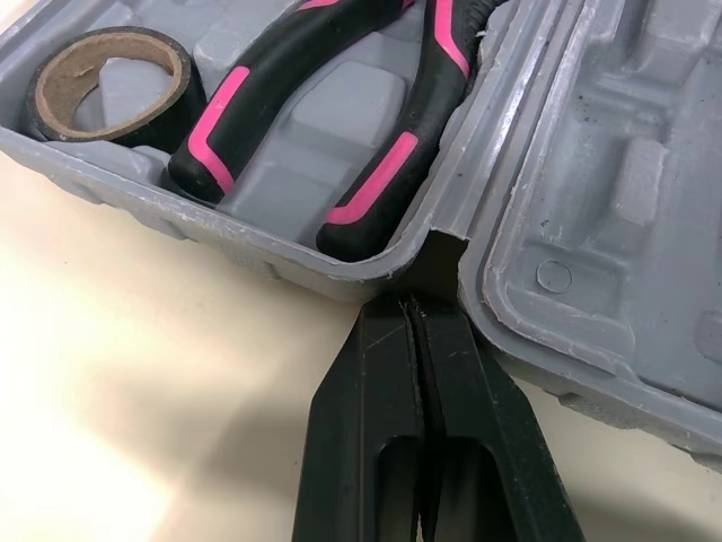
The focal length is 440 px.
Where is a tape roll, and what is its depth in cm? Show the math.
Position in the image: (69, 76)
Edge pixels: (34, 77), (204, 95)
Size in pixels = √((204 - 34)² + (95 - 77)²) = 171 px
True size ≈ 4.1 cm
Depth = focal length × true size / size in pixels = 440 × 4.1 / 171 = 10.5 cm
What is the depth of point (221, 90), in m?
0.103
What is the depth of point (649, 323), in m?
0.086
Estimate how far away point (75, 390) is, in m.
0.095
